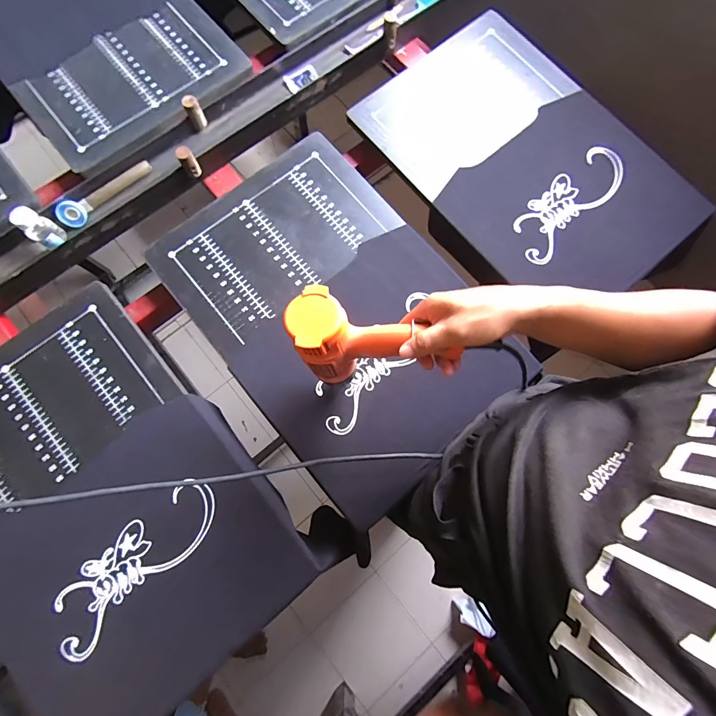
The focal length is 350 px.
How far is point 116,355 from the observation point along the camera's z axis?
574mm

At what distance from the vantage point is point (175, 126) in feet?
2.108

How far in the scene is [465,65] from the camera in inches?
29.07

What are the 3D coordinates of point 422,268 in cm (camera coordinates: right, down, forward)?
(11.4, -15.8, 62.1)

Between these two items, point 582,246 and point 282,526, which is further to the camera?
point 582,246

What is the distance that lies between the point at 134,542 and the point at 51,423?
9.17 inches

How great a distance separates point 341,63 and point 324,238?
38.7 centimetres

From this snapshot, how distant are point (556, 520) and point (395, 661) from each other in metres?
1.475

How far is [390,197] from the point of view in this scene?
74.9 cm

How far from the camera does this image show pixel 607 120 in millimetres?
695

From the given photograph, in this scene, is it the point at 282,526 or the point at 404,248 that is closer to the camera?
the point at 282,526

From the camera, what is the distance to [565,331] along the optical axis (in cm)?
34.5

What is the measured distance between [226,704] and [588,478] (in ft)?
5.293

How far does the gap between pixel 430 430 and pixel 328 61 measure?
2.468 ft

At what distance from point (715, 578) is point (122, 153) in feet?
3.032

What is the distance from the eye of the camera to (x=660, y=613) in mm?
170

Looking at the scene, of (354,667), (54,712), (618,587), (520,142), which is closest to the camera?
(618,587)

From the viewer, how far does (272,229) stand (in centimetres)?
62.8

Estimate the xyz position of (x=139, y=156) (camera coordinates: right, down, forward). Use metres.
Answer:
(-0.401, -0.369, 0.641)

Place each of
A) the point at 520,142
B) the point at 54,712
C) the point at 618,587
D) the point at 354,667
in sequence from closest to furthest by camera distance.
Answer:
the point at 618,587 → the point at 54,712 → the point at 520,142 → the point at 354,667

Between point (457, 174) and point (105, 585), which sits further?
point (457, 174)

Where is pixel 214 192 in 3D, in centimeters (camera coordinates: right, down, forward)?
(-27.3, -31.5, 66.8)

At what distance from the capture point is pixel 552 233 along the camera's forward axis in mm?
645
